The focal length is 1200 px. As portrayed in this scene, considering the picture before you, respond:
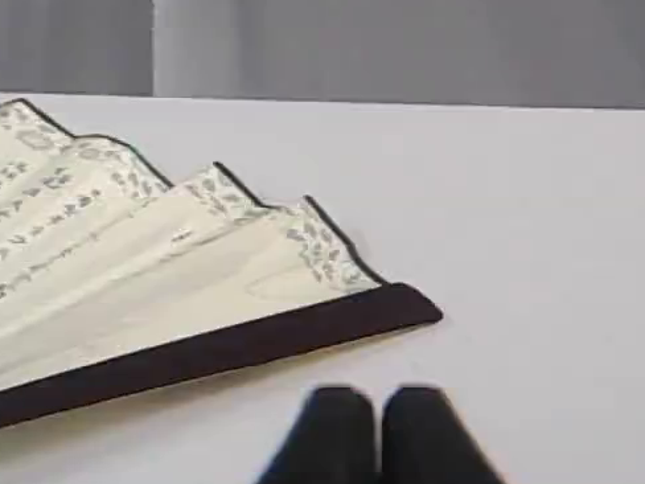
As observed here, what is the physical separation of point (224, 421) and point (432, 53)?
97.2cm

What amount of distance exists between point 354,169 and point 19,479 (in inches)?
10.15

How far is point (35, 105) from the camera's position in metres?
0.68

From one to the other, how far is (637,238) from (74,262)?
25.6cm

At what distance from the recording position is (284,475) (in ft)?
0.32

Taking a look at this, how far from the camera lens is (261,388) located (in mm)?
457

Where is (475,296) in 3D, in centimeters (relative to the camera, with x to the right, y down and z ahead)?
(6.5, 2.3, 51.2)

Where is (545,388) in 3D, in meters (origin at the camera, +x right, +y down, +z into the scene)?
(0.085, 0.056, 0.459)

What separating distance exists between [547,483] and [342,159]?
253mm

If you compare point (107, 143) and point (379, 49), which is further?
point (379, 49)

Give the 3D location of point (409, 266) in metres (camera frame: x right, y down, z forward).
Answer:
(0.038, 0.011, 0.532)

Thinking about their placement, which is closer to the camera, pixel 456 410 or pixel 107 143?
pixel 456 410

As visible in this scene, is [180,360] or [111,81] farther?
[111,81]

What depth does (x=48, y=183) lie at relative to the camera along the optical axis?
0.56 meters

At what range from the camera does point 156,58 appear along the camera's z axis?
1.38 m

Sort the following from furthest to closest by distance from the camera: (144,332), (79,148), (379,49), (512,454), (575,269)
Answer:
1. (379,49)
2. (79,148)
3. (575,269)
4. (144,332)
5. (512,454)

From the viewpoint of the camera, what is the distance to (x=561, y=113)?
0.68 meters

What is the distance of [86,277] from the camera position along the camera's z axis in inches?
19.87

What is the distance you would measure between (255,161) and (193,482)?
23.8cm

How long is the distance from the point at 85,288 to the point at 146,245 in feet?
0.13

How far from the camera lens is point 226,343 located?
467mm

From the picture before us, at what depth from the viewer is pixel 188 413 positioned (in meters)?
0.44

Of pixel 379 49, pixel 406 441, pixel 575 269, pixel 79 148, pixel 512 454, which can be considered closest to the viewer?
pixel 406 441
